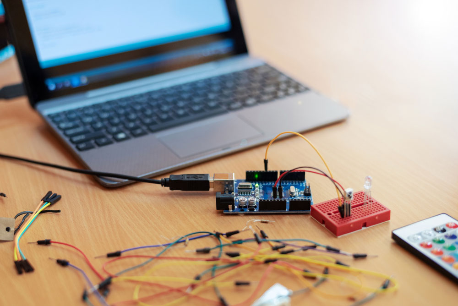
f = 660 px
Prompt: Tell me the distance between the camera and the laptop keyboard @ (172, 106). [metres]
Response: 0.607

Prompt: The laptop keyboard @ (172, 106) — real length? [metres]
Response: 0.228

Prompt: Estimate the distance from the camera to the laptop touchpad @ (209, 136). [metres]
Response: 0.568

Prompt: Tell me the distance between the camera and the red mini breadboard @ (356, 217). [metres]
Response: 0.466

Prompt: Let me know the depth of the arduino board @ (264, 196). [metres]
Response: 0.494

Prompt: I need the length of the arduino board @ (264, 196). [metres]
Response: 0.070

